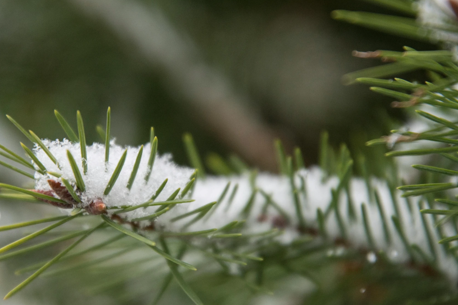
How much is the width of the clump of snow located at column 106, row 172 (mm)? Return JSON. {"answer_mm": 14}
How long does the clump of snow located at column 106, row 172 measure from end to end (mm)? Return JSON. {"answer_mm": 34}
Quick check: how far is the brown bud located at column 52, row 202 from the snow-covered pine branch located at column 226, row 209 (mm)? Return JSON. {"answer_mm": 53}
Depth estimate for the snow-covered pine branch located at column 226, row 209, please. Report lengths in mm. Return JSON. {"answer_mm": 149}
